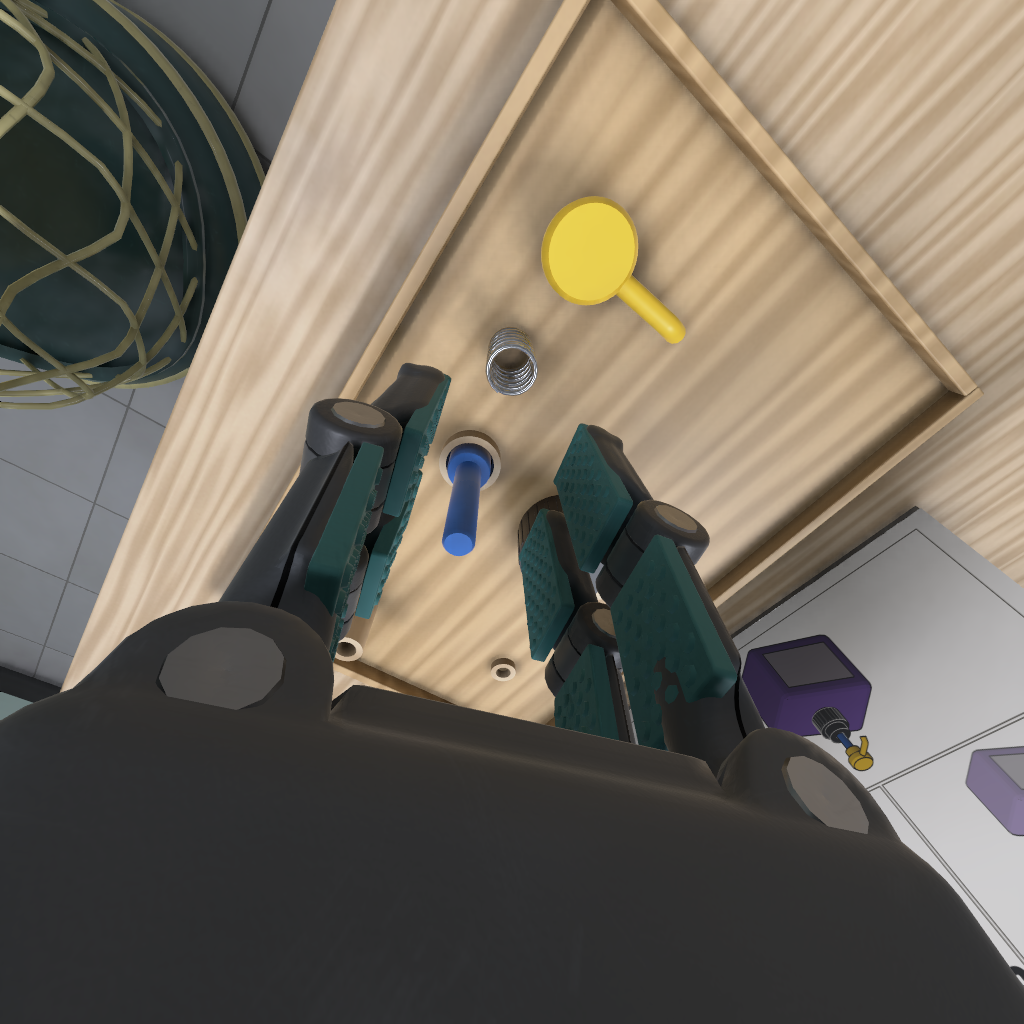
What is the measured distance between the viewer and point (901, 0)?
0.516ft

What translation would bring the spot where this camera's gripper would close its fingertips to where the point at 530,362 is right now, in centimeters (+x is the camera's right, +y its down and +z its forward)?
(1.4, -5.8, 6.3)

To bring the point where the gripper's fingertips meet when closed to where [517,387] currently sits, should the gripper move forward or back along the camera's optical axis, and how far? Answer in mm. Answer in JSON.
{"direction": "forward", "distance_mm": 56}

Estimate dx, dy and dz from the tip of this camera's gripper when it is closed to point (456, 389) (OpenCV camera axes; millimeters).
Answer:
(-19, -53, 86)

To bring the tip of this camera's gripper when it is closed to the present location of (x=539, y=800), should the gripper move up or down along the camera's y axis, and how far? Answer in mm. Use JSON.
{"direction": "down", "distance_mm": 23}

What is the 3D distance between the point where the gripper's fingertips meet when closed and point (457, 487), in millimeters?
68

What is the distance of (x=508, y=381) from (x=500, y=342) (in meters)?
0.017

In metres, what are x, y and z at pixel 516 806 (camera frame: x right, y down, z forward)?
(0.000, 0.021, 0.033)

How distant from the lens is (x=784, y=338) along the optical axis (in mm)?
206

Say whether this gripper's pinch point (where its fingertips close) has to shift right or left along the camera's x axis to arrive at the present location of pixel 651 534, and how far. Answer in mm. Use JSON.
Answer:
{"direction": "right", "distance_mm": 34}

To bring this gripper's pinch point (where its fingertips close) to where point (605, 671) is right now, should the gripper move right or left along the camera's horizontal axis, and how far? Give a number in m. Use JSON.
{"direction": "right", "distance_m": 0.026}

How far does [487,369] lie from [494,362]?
0.034 m

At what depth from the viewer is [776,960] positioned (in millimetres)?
31

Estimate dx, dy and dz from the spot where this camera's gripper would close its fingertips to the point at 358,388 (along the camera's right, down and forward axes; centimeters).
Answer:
(-6.0, -5.1, 7.5)

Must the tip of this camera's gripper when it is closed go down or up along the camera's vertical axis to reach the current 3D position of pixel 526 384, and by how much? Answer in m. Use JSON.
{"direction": "up", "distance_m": 0.047}

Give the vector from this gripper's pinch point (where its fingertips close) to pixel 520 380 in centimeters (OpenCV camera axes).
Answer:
(1.0, -5.0, 6.1)

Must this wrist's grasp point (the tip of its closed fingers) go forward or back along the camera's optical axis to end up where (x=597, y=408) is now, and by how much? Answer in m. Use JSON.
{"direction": "forward", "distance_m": 0.092}

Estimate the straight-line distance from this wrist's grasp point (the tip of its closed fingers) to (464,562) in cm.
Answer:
14.1

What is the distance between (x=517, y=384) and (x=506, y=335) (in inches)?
0.75

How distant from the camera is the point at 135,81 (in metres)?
0.589
